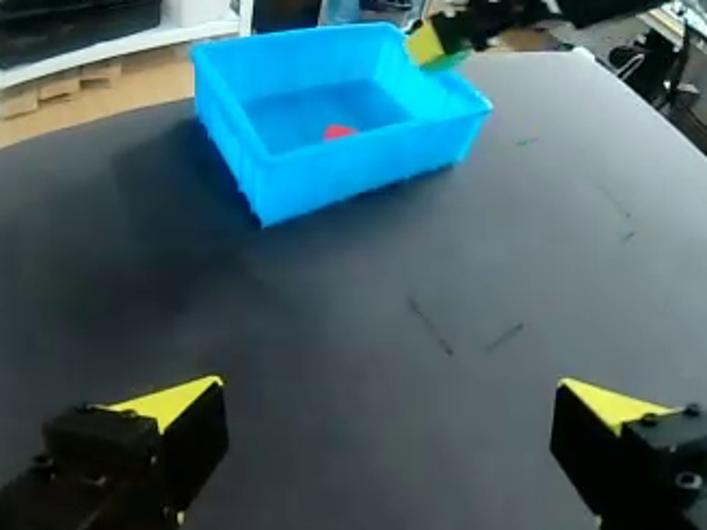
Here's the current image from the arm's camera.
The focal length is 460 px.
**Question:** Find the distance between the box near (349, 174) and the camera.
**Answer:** 0.345 m

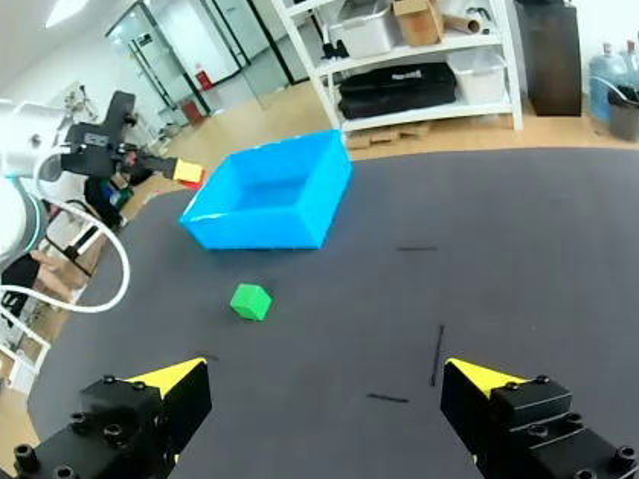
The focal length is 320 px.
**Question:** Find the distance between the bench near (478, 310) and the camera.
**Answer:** 0.261 m

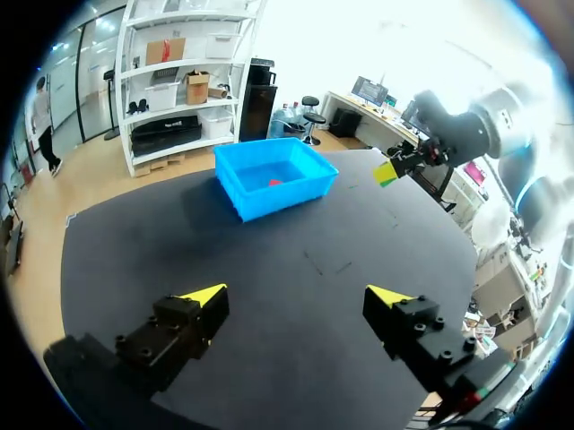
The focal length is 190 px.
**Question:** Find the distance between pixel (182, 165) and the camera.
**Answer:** 1.459 m

